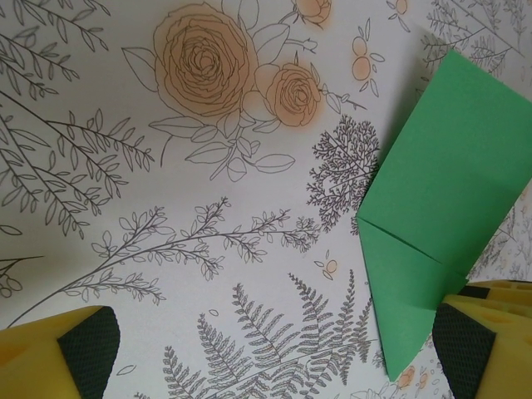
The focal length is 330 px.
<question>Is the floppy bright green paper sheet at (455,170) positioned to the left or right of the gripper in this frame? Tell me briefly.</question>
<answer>Confirmed: right.</answer>
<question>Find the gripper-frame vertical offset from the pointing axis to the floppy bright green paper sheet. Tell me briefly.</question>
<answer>I'd say 7mm up.</answer>
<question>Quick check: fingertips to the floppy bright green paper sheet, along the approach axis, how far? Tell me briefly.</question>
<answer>101mm forward.</answer>
